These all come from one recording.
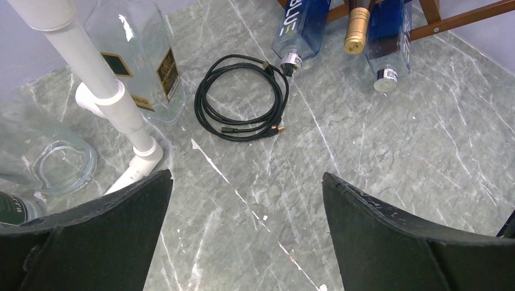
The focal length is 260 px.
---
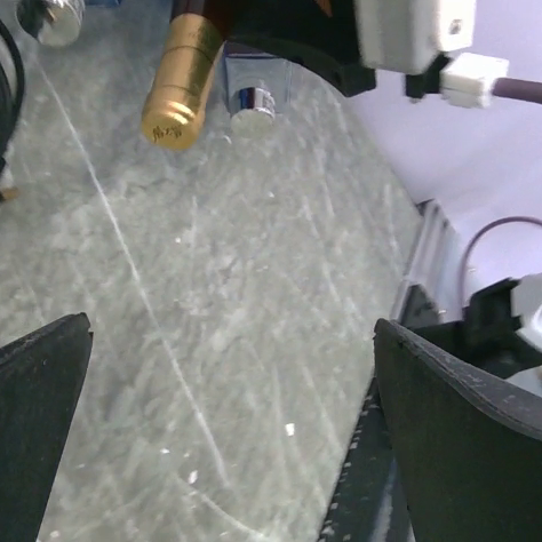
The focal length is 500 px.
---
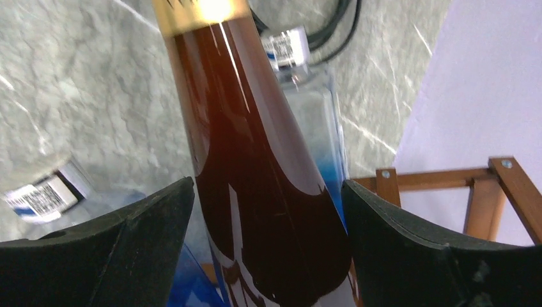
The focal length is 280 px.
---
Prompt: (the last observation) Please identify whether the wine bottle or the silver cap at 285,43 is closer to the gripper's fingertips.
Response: The wine bottle

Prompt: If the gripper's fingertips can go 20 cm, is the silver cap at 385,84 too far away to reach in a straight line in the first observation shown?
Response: Yes

